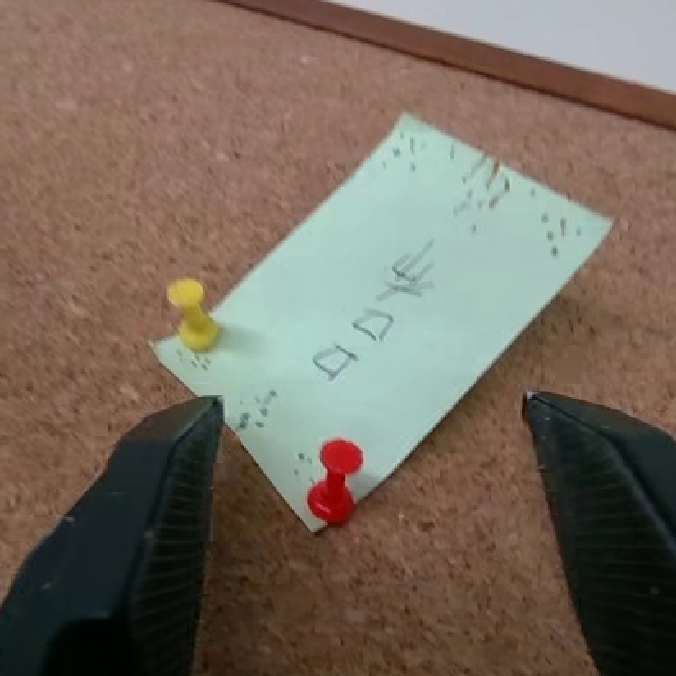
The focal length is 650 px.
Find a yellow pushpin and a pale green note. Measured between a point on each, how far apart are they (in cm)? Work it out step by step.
Yellow pushpin: at (192, 314), depth: about 11.9 cm
Pale green note: at (392, 320), depth: about 12.5 cm
Offset across the image: about 3.8 cm
Depth offset = 12.5 - 11.9 = 0.6 cm
Straight-line distance = sqrt(offset across the image^2 + depth offset^2) = sqrt(3.8^2 + 0.6^2) = 3.8 cm
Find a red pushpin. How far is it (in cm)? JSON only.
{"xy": [333, 479], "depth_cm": 9.9}
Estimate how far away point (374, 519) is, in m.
0.10
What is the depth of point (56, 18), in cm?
22.2
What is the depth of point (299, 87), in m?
0.19
